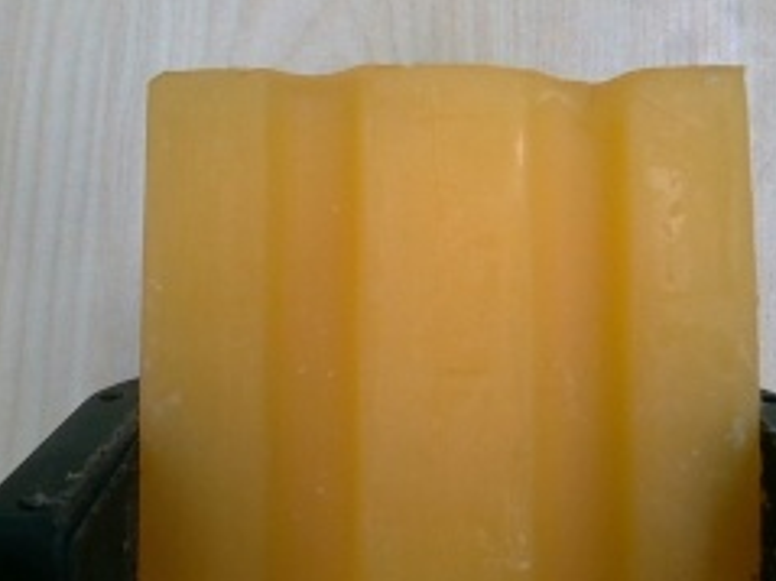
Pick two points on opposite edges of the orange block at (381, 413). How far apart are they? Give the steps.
Physical size ≈ 6.6 cm
Edge pixels: (141, 413), (758, 413)
Apparent size = 758 − 141 = 617 px
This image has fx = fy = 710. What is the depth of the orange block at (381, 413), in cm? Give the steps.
Depth = focal length × physical size ÷ apparent size = 710 × 6.6 ÷ 617 = 7.6 cm
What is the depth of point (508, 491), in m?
0.07
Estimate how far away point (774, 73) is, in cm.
16.7
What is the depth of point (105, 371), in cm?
16.9
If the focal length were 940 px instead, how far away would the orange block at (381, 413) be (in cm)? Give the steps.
Depth = focal length × physical size ÷ apparent size = 940 × 6.6 ÷ 617 = 10.1 cm
